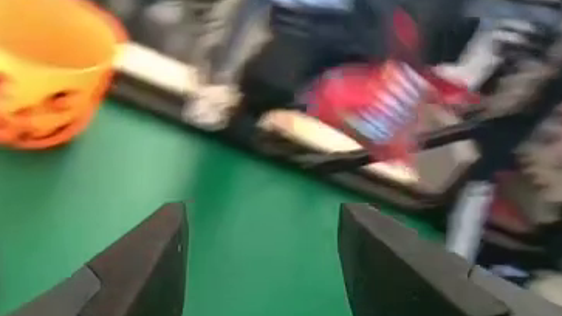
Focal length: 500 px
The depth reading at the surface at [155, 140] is 68 cm.
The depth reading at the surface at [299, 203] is 74 cm.
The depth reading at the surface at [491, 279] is 7 cm.
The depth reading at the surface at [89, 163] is 59 cm.
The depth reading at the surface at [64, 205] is 53 cm.
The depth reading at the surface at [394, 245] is 9 cm.
